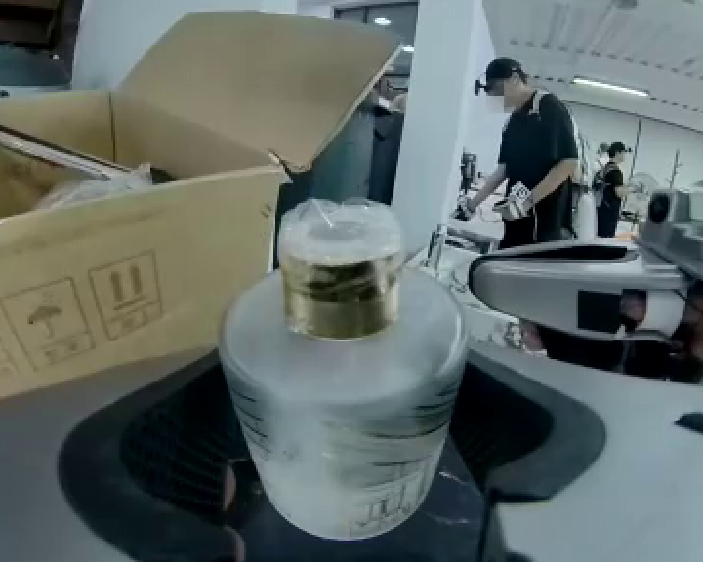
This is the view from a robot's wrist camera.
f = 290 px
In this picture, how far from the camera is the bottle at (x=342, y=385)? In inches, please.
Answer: 2.8in
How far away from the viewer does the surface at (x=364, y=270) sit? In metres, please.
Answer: 0.074m
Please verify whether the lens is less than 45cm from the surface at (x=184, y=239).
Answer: yes
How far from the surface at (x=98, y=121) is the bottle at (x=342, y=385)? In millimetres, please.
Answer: 741mm
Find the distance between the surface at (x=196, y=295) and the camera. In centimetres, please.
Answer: 26.1cm
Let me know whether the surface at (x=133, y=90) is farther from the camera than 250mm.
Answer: yes
